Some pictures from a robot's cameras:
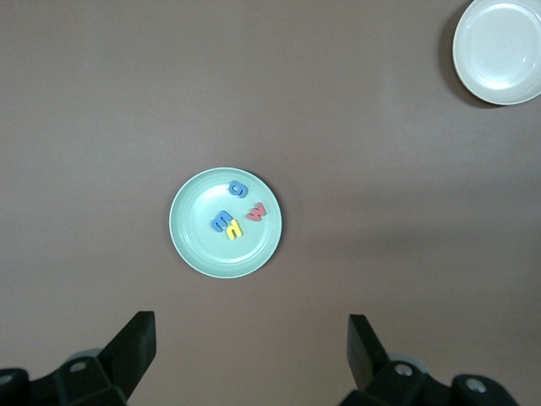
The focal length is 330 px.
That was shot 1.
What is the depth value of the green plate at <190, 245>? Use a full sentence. The green plate at <190, 245> is at a depth of 23.6 in.
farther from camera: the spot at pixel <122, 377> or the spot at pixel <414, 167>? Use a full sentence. Depth comparison of the spot at pixel <122, 377> and the spot at pixel <414, 167>: the farther is the spot at pixel <414, 167>.
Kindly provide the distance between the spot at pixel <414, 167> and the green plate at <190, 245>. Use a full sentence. In the real scene, the spot at pixel <414, 167> and the green plate at <190, 245> are separated by 17.1 in, point to point.
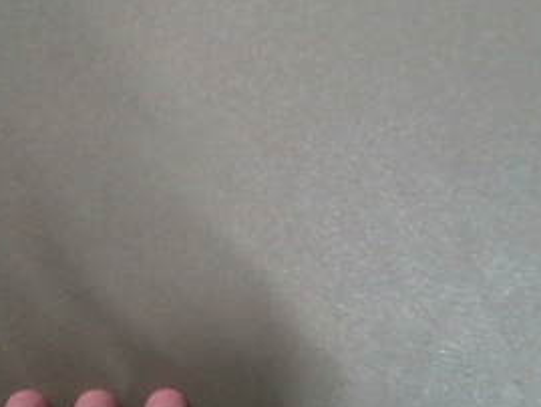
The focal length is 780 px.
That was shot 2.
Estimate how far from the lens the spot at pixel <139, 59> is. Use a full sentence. The camera sees the spot at pixel <139, 59> at a depth of 5.6 in.
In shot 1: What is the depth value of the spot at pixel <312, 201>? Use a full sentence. The camera is separated from the spot at pixel <312, 201> by 23.8 in.
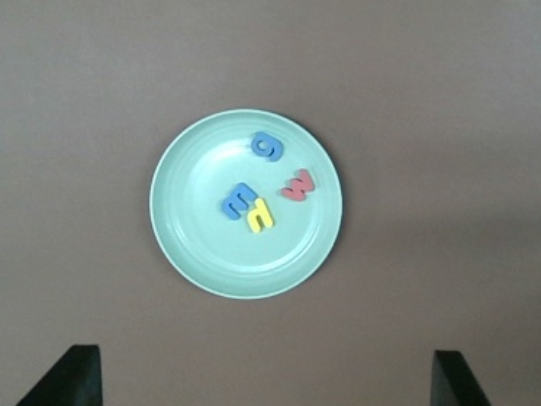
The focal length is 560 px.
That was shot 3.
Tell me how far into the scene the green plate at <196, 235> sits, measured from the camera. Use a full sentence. In this image, the depth of the green plate at <196, 235> is roughly 24.2 in.
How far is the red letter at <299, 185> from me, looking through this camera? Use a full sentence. Seen from the camera, the red letter at <299, 185> lies at a depth of 23.6 in.
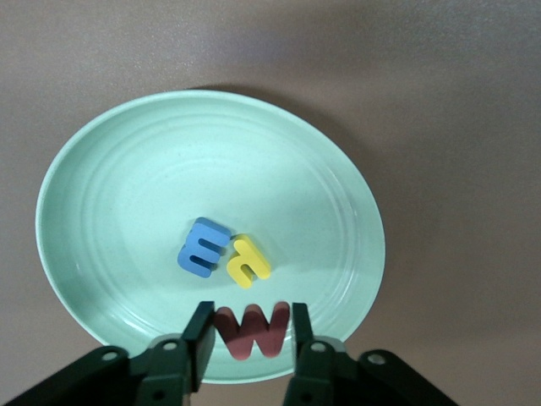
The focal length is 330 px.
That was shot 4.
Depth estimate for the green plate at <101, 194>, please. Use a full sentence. The scene depth at the green plate at <101, 194> is 7.5 in.
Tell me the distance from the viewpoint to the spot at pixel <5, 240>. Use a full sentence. The spot at pixel <5, 240> lies at roughly 8.5 in from the camera.
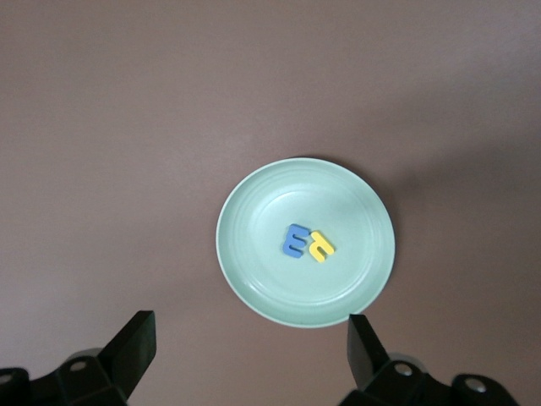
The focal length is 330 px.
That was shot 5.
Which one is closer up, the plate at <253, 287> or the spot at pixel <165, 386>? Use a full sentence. Looking at the plate at <253, 287> and the spot at pixel <165, 386>, the camera sits closer to the plate at <253, 287>.
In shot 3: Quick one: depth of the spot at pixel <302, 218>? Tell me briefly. The spot at pixel <302, 218> sits 23.8 in from the camera.
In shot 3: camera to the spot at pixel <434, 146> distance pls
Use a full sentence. The estimated depth of the spot at pixel <434, 146> from the camera is 23.4 in.
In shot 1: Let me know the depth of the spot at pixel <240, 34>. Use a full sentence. The camera is separated from the spot at pixel <240, 34> by 22.5 in.
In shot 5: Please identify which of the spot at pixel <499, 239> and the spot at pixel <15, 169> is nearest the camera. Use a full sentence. Out of the spot at pixel <499, 239> and the spot at pixel <15, 169>, closest to the camera is the spot at pixel <499, 239>.
